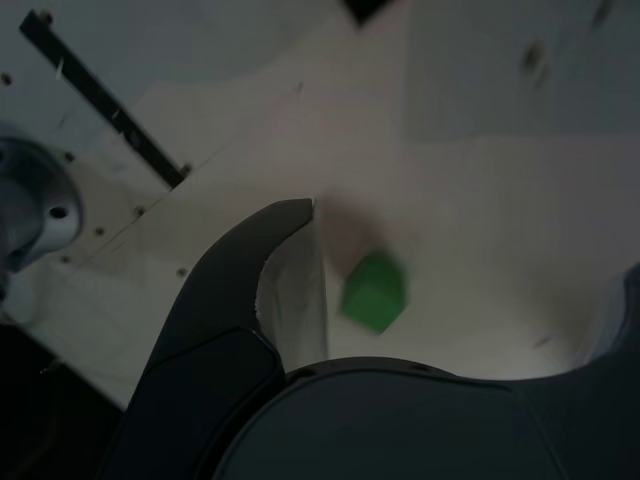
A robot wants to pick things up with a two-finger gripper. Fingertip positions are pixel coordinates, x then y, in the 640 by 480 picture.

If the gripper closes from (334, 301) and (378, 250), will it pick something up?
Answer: Yes

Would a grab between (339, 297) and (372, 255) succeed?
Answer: Yes

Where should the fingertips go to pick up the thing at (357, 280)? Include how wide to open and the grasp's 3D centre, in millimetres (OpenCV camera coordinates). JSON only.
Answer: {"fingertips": [[330, 286], [417, 291]], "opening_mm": 72, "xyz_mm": [47, 40, 324]}

